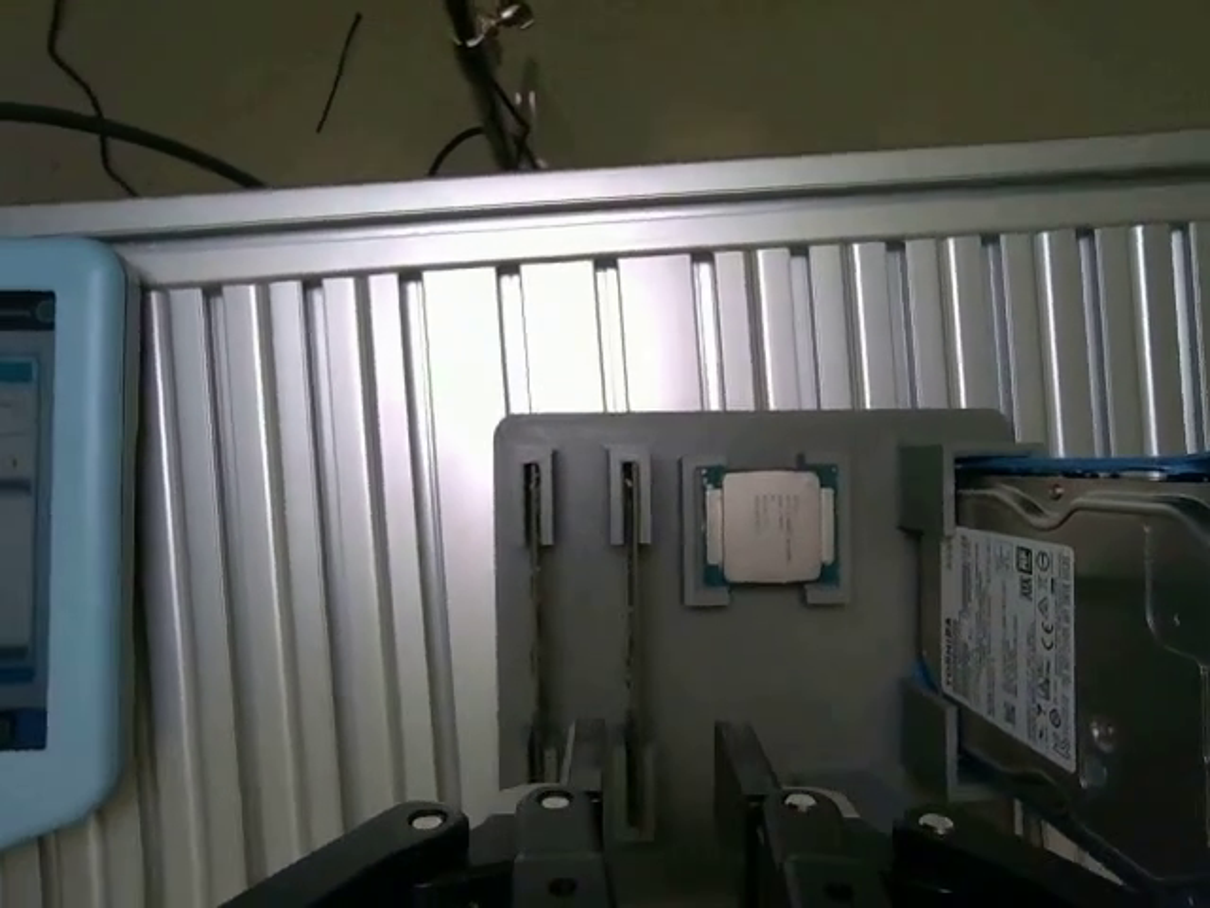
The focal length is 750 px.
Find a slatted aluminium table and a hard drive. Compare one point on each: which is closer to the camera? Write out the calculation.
Slatted aluminium table: pixel (343, 568), depth: about 30.2 cm
Hard drive: pixel (1029, 651), depth: about 21.9 cm
Compare the depths: 21.9 < 30.2
Answer: hard drive
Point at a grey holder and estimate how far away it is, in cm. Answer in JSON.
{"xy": [851, 719], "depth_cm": 29.6}
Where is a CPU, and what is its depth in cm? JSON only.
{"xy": [772, 524], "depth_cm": 28.3}
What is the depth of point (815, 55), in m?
1.169
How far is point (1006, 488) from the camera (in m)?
0.235
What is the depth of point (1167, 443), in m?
0.309
